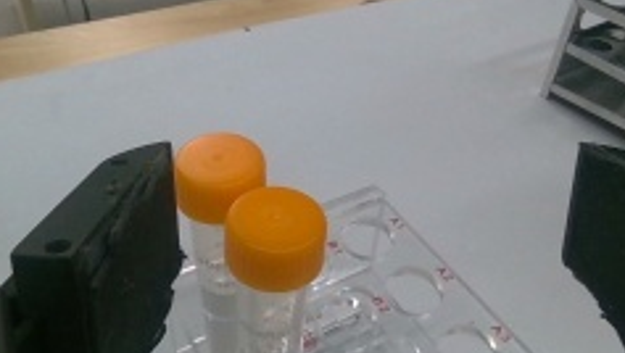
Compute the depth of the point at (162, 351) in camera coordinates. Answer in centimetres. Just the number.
23

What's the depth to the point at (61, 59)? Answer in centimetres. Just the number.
42

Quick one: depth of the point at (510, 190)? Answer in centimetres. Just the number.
31

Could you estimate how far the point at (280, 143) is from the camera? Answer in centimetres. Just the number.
33

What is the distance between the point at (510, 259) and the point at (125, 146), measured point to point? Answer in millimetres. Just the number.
213

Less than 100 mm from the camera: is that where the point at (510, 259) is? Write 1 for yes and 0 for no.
0

